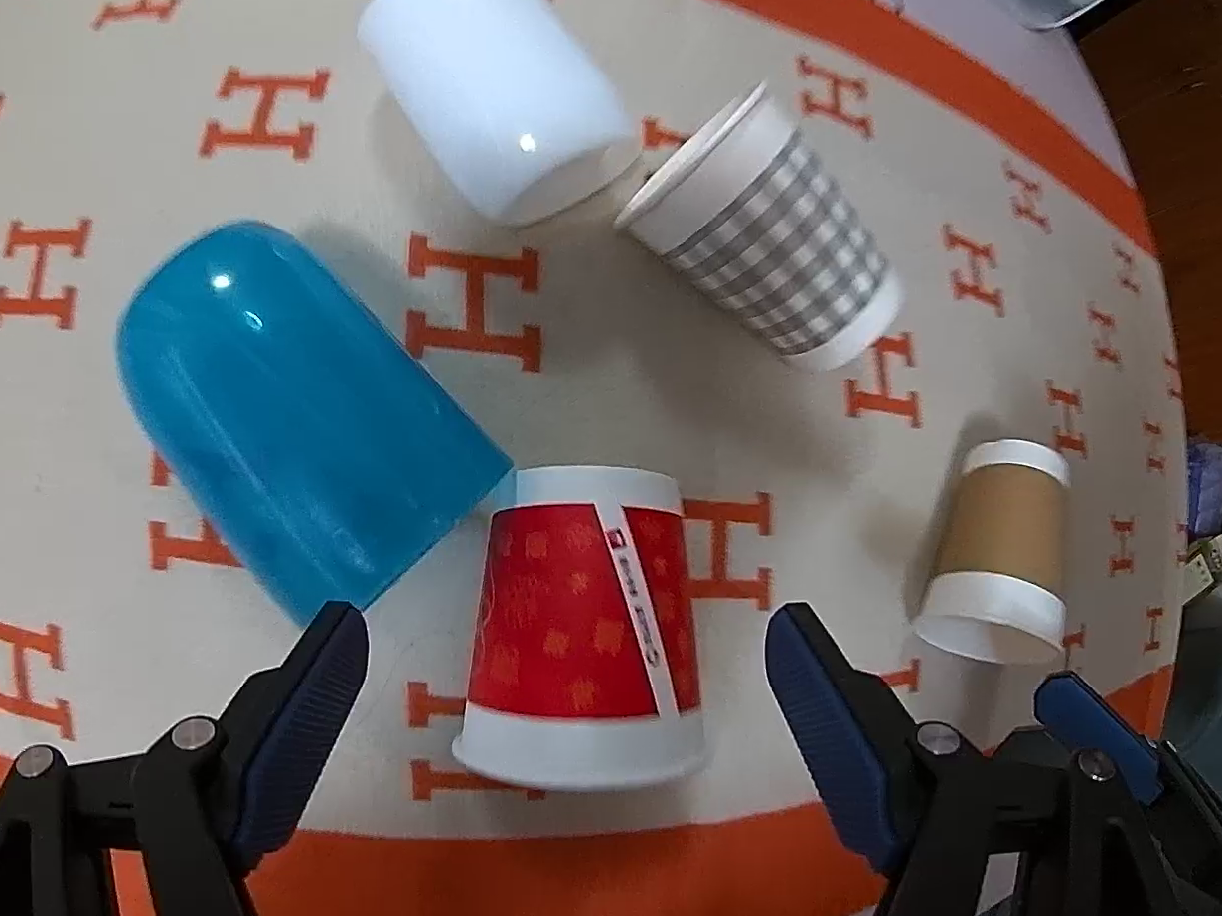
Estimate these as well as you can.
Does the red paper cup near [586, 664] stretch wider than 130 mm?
no
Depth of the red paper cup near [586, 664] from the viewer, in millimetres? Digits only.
132
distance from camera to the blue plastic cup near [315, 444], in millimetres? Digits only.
125
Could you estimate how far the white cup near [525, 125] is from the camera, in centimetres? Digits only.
15.5
